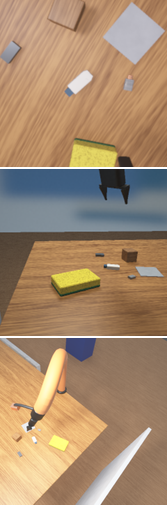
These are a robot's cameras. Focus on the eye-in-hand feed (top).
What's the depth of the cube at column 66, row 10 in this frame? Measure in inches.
10.1
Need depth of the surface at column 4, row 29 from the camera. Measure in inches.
12.0
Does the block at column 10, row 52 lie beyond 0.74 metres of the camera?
No.
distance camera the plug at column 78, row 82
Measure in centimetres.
30.7
